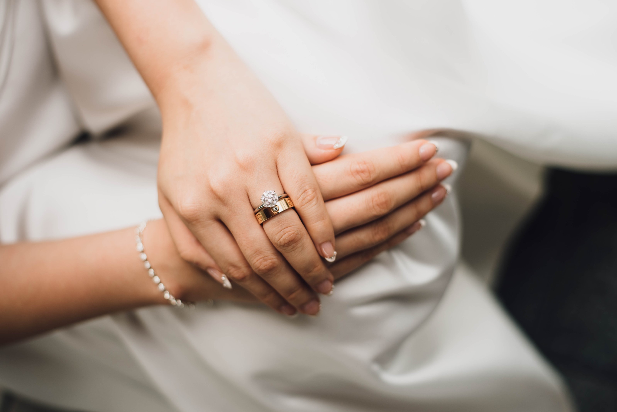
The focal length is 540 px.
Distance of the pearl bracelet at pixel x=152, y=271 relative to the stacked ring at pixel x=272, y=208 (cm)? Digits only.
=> 9.7
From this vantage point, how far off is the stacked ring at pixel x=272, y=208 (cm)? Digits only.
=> 27.9
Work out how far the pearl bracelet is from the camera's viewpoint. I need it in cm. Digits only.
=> 32.5
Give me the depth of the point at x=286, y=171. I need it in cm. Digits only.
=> 28.3
